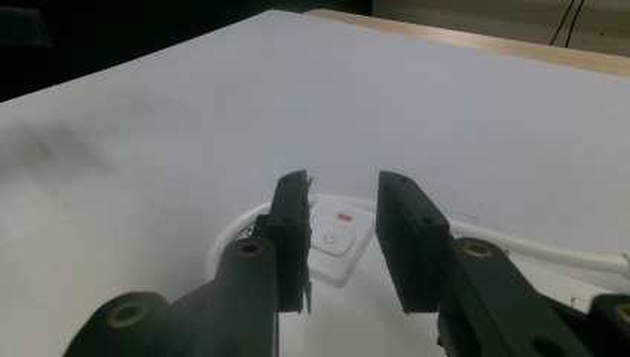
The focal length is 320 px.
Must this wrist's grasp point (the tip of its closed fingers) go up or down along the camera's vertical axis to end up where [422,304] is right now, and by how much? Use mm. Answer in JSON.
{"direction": "down", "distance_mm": 26}

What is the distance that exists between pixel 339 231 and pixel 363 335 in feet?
0.149

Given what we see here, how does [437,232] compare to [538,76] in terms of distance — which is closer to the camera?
[437,232]

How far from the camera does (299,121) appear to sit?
268mm

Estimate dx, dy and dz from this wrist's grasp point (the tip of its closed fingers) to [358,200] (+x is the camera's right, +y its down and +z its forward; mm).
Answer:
(16, 6, 72)

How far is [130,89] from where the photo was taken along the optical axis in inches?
13.88

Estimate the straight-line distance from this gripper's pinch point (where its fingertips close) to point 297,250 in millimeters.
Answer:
36

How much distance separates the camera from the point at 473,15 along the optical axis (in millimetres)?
1290

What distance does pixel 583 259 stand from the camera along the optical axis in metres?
0.132

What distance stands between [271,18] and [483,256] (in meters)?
0.532

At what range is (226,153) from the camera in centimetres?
24.3

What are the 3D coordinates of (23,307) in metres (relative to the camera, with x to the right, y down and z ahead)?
(-0.145, 0.064, 0.160)

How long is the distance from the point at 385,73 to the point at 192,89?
0.653 feet

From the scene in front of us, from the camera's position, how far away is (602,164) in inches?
7.74

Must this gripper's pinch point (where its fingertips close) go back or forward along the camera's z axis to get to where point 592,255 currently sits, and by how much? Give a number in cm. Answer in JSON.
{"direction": "forward", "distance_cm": 2.0}

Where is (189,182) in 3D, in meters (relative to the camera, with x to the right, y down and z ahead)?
(-0.086, 0.003, 0.222)

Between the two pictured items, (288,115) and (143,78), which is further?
(143,78)

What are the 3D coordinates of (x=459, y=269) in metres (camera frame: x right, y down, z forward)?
(0.030, 0.019, 0.067)

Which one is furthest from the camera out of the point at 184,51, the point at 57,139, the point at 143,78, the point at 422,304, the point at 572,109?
the point at 184,51

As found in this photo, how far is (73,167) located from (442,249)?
0.914ft

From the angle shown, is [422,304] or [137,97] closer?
[422,304]

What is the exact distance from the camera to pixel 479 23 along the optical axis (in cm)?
128.9

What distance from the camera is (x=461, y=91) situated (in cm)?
27.9

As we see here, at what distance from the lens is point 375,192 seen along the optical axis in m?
0.197

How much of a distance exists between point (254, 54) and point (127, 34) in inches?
17.02

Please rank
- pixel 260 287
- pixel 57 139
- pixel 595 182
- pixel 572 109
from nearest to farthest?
pixel 260 287 → pixel 595 182 → pixel 572 109 → pixel 57 139

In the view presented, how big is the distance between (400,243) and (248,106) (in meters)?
0.241
